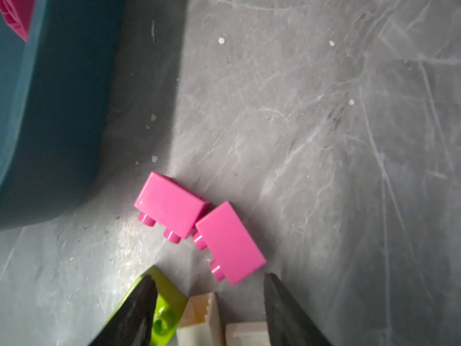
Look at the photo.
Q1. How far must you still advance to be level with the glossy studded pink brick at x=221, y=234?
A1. 1.3 cm

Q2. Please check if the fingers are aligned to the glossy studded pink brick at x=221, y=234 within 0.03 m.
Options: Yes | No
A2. Yes

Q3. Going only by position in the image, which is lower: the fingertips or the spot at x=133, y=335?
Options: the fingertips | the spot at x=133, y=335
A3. the spot at x=133, y=335

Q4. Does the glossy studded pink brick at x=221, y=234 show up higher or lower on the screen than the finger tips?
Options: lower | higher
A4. higher

